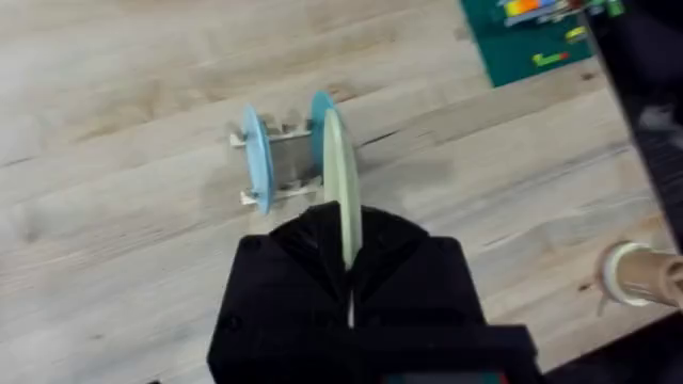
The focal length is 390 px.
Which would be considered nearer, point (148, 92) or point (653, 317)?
point (148, 92)

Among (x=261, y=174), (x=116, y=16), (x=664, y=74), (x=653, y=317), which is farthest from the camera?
(x=664, y=74)

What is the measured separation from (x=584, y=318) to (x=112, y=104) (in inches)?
24.95

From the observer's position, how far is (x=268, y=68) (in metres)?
0.477

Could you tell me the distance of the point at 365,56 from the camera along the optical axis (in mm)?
497

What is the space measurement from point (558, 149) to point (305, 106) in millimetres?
338

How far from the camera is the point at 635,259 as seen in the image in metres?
0.476

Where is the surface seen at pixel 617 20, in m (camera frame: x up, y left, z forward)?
(0.459, -0.749, 1.076)

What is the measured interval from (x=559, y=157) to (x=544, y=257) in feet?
0.440

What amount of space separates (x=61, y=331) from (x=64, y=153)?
0.196 m

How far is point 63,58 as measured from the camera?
1.458 feet

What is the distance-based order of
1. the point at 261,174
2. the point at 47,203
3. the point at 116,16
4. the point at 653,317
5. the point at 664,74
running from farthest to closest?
the point at 664,74 → the point at 653,317 → the point at 116,16 → the point at 47,203 → the point at 261,174

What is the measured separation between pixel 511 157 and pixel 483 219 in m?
0.090

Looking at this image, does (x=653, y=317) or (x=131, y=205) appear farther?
(x=653, y=317)

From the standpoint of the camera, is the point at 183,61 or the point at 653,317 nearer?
the point at 183,61

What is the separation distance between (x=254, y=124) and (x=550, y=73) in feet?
1.344

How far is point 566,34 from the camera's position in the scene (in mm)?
538

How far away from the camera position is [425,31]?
0.513 meters

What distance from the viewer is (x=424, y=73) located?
0.505 meters

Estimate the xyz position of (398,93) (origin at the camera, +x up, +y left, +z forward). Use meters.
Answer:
(0.119, -0.067, 0.497)

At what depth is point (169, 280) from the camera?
17.33 inches

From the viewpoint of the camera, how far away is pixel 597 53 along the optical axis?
545 millimetres

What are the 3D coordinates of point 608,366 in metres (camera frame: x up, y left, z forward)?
(-0.241, -0.351, 0.520)
